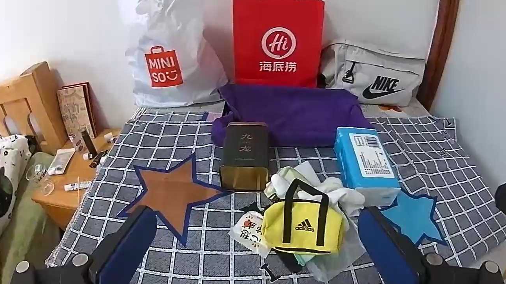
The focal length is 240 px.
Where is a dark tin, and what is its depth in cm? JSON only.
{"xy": [244, 157], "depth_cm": 38.5}
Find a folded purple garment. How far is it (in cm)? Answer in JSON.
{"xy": [293, 118], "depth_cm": 57.5}
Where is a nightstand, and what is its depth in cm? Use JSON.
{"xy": [66, 177], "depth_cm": 60.7}
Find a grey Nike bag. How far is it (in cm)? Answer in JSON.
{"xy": [376, 79], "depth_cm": 61.2}
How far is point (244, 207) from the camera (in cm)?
38.0
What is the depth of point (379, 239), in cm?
8.7
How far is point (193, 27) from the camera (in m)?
0.474
